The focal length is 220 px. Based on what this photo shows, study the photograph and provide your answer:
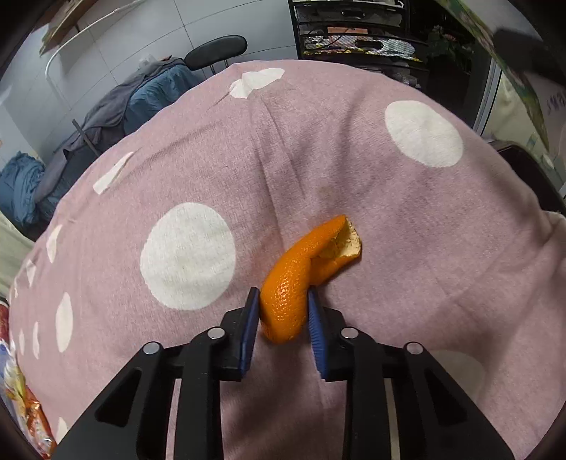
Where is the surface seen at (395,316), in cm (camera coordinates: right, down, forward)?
(6.4, 4.5, 10.7)

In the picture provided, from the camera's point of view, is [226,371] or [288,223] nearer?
[226,371]

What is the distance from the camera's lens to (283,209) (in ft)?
0.461

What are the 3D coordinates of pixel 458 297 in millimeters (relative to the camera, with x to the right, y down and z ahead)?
(90, 30, 82)

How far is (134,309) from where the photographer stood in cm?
11.4

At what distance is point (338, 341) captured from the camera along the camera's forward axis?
0.246 feet

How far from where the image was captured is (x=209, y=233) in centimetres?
13.5

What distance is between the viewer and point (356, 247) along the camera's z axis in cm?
12.5

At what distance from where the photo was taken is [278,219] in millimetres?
141

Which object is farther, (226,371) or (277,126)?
(277,126)

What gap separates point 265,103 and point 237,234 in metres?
0.112

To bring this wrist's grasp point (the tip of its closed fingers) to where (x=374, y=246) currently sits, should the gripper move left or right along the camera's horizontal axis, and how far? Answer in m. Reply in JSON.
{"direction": "right", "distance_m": 0.055}

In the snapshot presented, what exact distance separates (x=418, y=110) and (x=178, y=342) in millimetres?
239

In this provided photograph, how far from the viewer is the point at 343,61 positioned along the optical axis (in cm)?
38.3

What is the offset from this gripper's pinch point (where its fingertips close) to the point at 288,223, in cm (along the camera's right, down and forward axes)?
(0.3, -4.4, 1.0)

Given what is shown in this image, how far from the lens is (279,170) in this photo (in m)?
0.140

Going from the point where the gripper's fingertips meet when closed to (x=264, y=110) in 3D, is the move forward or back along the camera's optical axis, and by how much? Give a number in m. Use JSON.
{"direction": "forward", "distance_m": 0.021}

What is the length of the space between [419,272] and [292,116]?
137 millimetres

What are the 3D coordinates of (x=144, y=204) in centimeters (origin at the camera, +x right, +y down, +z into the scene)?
(-11.1, -2.6, 14.6)

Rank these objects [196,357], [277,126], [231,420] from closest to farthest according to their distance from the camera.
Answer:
[196,357], [231,420], [277,126]

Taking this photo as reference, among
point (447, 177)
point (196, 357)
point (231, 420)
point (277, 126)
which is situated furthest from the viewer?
point (277, 126)

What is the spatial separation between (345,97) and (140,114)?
73.2 centimetres

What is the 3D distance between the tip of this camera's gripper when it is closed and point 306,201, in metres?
0.061

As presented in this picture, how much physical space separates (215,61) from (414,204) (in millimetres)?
1110

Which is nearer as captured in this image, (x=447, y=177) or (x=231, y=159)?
(x=447, y=177)

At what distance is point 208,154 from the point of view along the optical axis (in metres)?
0.149

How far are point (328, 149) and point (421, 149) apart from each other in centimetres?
6.5
